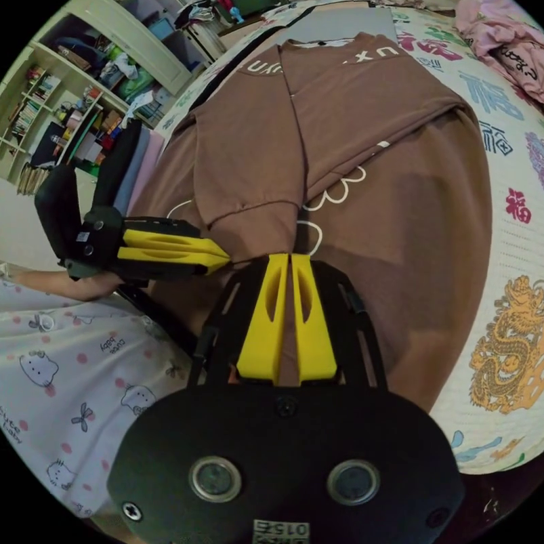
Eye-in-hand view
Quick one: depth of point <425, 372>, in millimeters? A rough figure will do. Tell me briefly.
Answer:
Along the camera's viewing axis, point <425, 372> is 149 millimetres out.
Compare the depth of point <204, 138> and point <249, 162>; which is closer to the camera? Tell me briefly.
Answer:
Of point <249, 162> and point <204, 138>, the one nearer the lens is point <249, 162>.
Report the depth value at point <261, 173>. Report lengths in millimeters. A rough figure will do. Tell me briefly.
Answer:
The distance between the lens and point <261, 173> is 248 millimetres.
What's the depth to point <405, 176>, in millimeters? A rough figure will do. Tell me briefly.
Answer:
Point <405, 176> has a depth from the camera of 178 millimetres.
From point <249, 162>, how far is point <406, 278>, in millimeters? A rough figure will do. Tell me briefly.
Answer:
The distance separating point <249, 162> and point <406, 278> is roughly 267 millimetres.
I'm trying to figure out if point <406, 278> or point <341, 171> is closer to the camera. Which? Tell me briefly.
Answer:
Comparing how far point <406, 278> and point <341, 171> are from the camera, the nearer is point <406, 278>.
